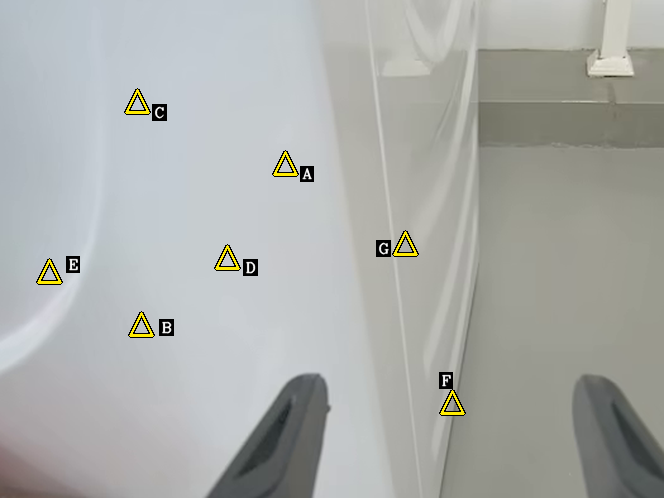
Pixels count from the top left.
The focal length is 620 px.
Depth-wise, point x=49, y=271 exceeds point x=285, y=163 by 8.3 cm.
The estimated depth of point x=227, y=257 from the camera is 24.6 cm.
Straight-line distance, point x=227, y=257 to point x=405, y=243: 9.9 cm.
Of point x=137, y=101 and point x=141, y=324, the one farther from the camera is point x=141, y=324.
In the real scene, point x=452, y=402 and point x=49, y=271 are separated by 35.8 cm, point to point.
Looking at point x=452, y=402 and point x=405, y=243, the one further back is point x=452, y=402.
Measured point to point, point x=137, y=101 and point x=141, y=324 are 10.3 cm apart.
